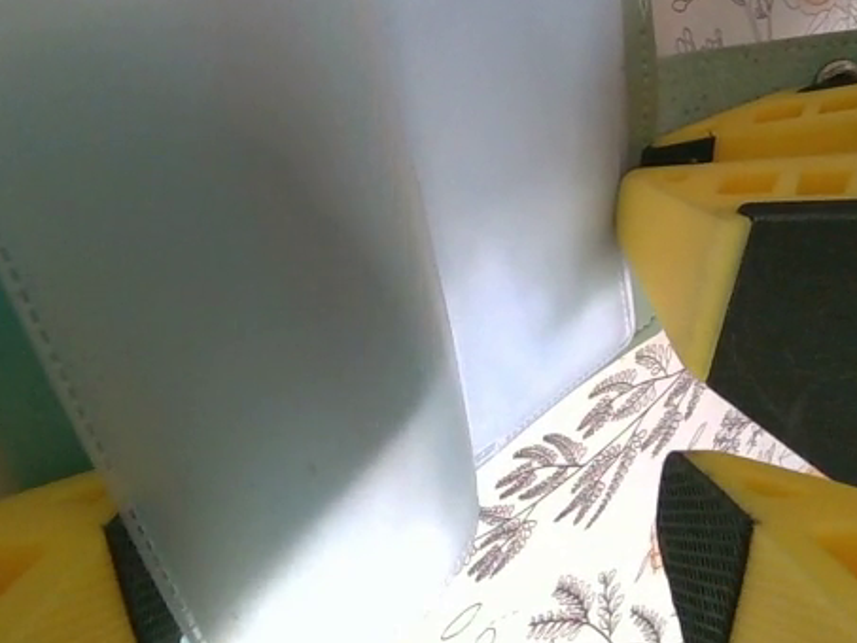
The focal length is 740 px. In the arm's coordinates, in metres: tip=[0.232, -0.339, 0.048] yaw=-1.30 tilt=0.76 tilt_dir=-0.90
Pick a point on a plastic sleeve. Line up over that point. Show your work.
Plastic sleeve: pixel (220, 256)
Going straight down, the gripper lands at: (377, 455)
Offset right in the picture ~ -0.022 m
Offset up in the picture ~ 0.032 m
Picture right, in the arm's axes = (cos(yaw), sin(yaw)) = (cos(-1.30), sin(-1.30)) = (0.267, -0.964)
Picture up, in the arm's axes = (-sin(yaw), cos(yaw)) = (0.964, 0.267)
Move = offset right * picture right + offset up * picture up = -0.022 * (0.267, -0.964) + 0.032 * (0.964, 0.267) = (0.025, 0.030) m
New position = tip + move = (0.232, -0.339) + (0.025, 0.030) = (0.257, -0.309) m
Length of the move = sqrt(0.025**2 + 0.030**2) = 0.039 m
Already lined up (within 0.02 m)? 0.039 >= 0.02, so no
